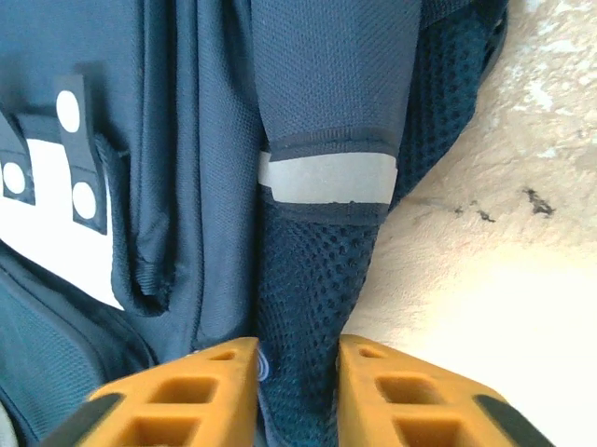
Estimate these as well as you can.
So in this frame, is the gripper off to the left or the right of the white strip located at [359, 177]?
left
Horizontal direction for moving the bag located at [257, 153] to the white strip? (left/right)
right
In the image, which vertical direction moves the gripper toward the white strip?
up
